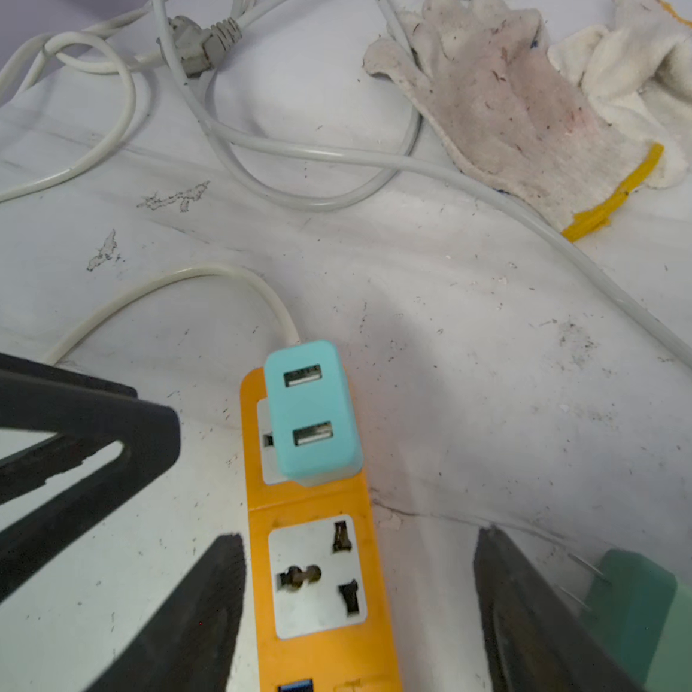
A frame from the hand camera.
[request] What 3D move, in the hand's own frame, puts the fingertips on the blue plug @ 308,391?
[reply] left: 1.3 centimetres, up: 0.9 centimetres and forward: 4.7 centimetres
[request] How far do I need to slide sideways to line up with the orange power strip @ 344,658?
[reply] left: 0.2 centimetres
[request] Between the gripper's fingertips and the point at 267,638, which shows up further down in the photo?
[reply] the point at 267,638
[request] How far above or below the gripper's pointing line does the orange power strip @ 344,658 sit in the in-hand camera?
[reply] down: 7.7 centimetres
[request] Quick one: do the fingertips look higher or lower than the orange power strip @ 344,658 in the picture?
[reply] higher
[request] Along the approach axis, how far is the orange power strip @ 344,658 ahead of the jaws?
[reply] about 1.6 centimetres
